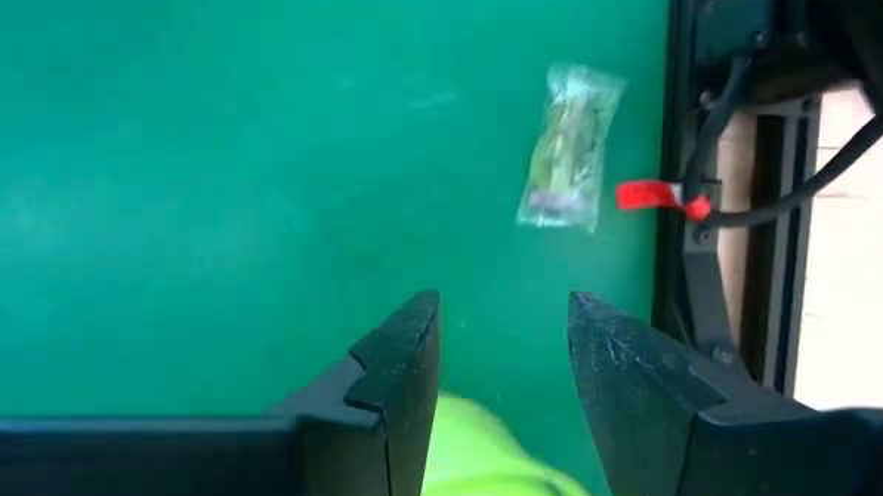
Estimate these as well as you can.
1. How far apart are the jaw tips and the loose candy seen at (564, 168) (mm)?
147
